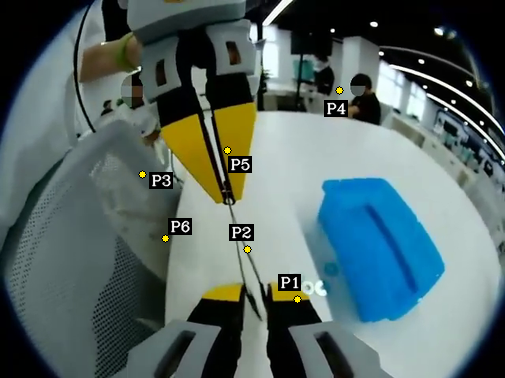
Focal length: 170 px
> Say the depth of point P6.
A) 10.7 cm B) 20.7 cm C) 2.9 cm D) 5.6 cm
B)
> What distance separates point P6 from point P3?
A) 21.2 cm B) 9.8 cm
B)
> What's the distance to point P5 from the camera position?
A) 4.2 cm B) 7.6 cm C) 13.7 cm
B)
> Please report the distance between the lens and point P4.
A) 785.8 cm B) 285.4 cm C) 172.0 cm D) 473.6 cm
B)
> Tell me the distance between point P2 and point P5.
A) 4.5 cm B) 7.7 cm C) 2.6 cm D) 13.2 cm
D)
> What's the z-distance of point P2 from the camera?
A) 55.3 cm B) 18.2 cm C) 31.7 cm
B)
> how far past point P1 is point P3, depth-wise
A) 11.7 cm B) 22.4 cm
A)
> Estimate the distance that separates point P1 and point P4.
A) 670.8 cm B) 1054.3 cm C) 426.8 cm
C)
